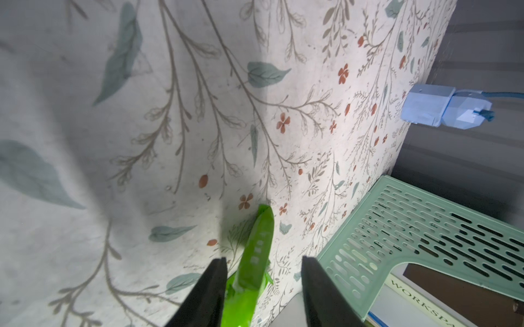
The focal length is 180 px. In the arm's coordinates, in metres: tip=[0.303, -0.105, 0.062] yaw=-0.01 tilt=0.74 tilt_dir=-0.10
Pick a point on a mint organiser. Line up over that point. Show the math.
Mint organiser: at (404, 225)
Spot straight below the gripper: (216, 216)
Error right in the picture ≈ 0.291 m
Error up in the picture ≈ -0.153 m
Picture right, in the arm's axes = (cos(yaw), sin(yaw)) = (cos(-0.01), sin(-0.01)) = (1.000, -0.010)
Picture up, in the arm's axes = (-sin(yaw), cos(yaw)) = (0.010, 1.000)
Move = error right × picture right + error up × picture up = 0.291 × (1.000, -0.010) + (-0.153) × (0.010, 1.000) = (0.289, -0.156) m
Goal = tip + move = (0.303, -0.105) + (0.289, -0.156) = (0.592, -0.261) m
Distance to move = √(0.289² + (-0.156)²) = 0.328 m
Lined up to begin with (within 0.02 m)? 0.328 ≥ 0.02, so no
